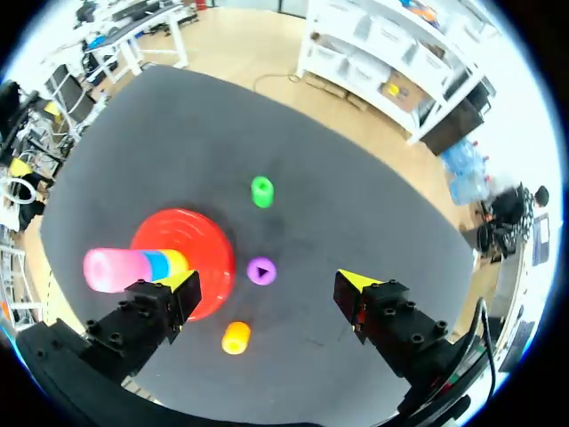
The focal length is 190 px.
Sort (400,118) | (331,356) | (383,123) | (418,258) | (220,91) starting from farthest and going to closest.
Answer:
(383,123) > (400,118) > (220,91) > (418,258) > (331,356)

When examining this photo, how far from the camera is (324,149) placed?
313 millimetres

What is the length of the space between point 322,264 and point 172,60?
2372 millimetres

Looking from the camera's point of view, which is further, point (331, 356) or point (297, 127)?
point (297, 127)

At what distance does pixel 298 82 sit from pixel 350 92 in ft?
1.43

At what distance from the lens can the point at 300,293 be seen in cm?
25.3

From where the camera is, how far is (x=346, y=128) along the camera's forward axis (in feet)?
3.85

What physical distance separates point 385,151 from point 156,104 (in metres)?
1.36

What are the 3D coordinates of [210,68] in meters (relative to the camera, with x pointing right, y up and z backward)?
(-0.595, 1.310, -1.326)

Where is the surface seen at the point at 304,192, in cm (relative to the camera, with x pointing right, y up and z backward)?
(4.8, 2.4, -29.1)

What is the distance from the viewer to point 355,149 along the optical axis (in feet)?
1.04

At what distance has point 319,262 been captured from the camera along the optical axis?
26.5cm

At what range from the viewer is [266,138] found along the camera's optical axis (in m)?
0.31

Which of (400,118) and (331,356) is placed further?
(400,118)

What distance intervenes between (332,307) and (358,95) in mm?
1420

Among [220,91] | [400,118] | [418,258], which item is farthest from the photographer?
[400,118]

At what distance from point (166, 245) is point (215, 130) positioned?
215 mm

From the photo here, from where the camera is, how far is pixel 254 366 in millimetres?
217

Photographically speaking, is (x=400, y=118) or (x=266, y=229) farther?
(x=400, y=118)

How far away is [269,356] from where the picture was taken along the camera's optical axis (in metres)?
0.22

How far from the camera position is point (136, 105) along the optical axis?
327mm

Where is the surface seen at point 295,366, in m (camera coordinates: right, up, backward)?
(0.035, -0.256, -0.220)

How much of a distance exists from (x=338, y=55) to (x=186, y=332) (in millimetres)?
1551
